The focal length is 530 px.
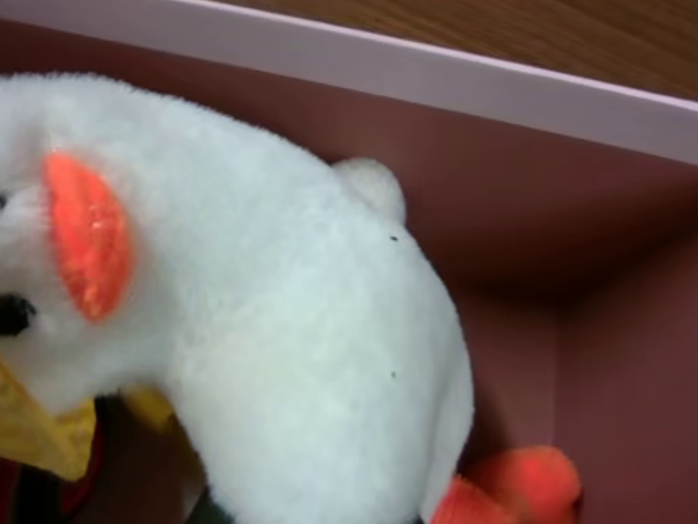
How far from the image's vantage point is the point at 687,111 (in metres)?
0.085

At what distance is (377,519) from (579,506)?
0.096 m

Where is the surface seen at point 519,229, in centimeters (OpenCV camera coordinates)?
(4.0, -0.8, 12.6)

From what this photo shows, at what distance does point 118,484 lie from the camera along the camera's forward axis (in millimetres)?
137

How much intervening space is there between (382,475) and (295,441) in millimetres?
11

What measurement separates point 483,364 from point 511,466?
3.1cm

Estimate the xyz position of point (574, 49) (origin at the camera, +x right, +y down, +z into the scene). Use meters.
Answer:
(0.088, -0.083, 0.209)

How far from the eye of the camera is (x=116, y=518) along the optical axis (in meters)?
0.134

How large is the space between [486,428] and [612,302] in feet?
0.158

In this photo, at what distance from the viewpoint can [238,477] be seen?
6.4 centimetres

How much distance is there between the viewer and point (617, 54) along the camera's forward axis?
0.694 ft

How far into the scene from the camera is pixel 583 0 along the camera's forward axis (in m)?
0.219

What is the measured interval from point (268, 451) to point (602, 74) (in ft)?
0.663

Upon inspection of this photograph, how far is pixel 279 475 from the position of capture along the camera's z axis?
63mm

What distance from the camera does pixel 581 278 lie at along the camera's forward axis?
14.5 centimetres

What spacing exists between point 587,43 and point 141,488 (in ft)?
0.726

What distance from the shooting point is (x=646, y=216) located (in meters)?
0.112

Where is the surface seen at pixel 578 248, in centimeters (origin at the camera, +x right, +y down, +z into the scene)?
(5.5, -0.3, 13.1)
